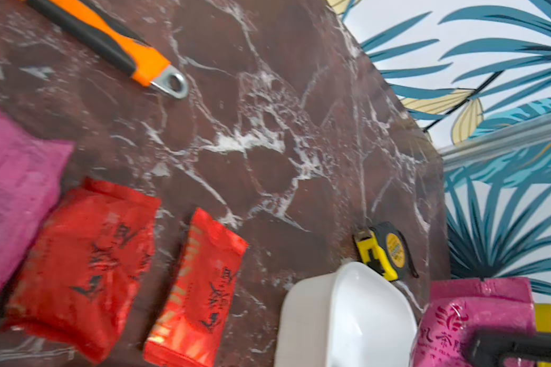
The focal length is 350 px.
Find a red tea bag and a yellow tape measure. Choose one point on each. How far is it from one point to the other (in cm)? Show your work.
Red tea bag: pixel (184, 339), depth ≈ 23.9 cm
Yellow tape measure: pixel (380, 243), depth ≈ 42.2 cm
Offset in the image plane ≈ 21.0 cm
Depth offset = 42.2 - 23.9 = 18.3 cm
Distance = √(offset in the image plane² + depth offset²) = √(21.0² + 18.3²) = 27.9 cm
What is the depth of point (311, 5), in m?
0.472
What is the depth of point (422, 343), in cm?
17.9
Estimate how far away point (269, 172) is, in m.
0.350
